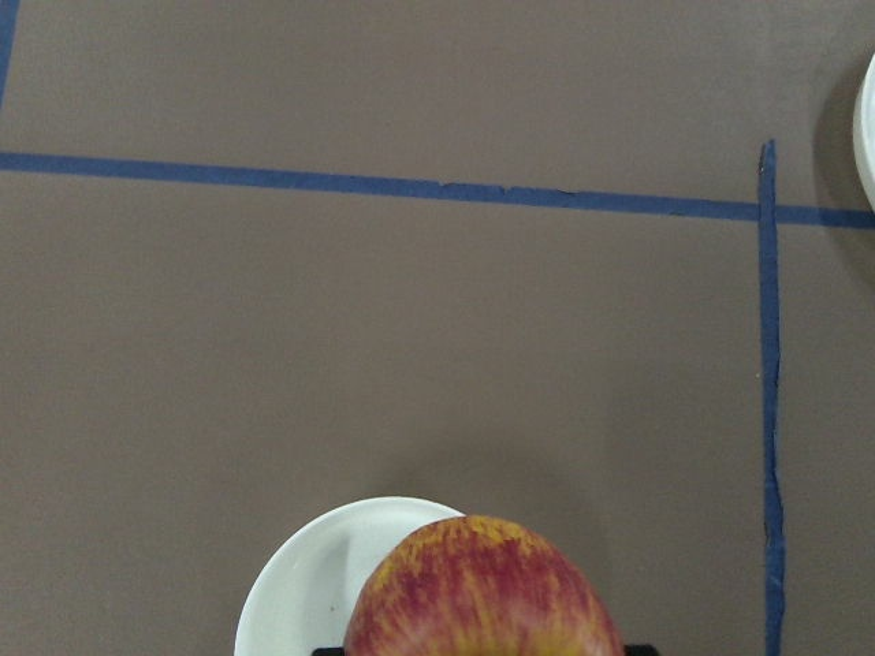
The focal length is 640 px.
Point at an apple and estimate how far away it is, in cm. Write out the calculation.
Location: (472, 584)
Edges: (364, 585), (591, 585)
Apparent span = 591 − 364 = 227 px
Physical span ≈ 5.8 cm
Depth = focal length × physical span / apparent span = 640 × 5.8 / 227 = 16.4 cm
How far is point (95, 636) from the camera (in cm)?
29.0
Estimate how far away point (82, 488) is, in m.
0.30
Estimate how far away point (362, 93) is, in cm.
33.0
